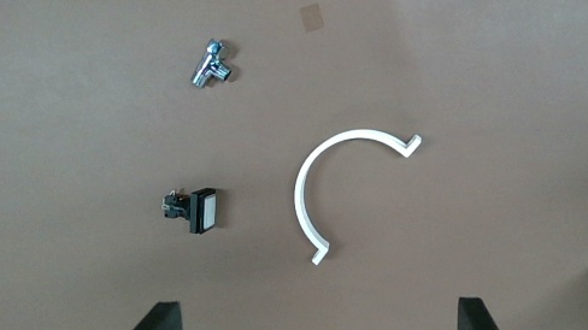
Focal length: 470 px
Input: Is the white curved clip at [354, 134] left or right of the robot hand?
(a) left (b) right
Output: b
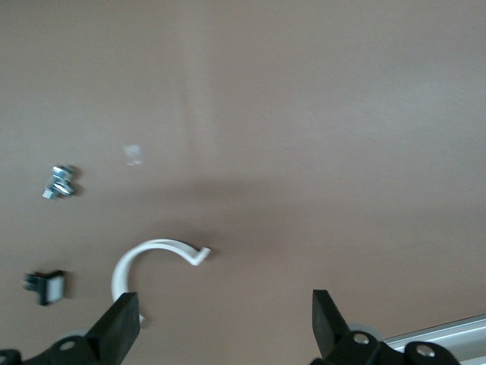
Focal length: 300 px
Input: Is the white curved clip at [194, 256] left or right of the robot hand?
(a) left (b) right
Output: a
